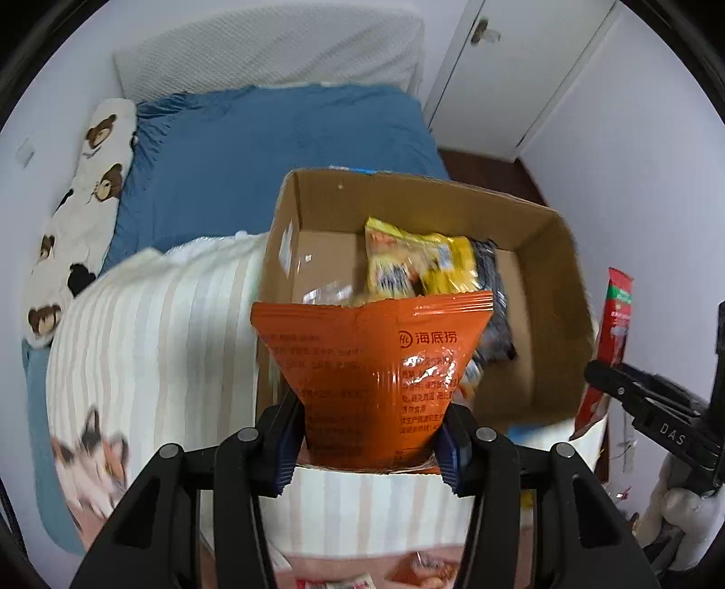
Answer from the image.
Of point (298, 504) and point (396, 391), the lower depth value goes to point (396, 391).
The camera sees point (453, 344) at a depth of 8.8 cm.
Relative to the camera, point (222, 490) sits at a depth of 4.9 cm.
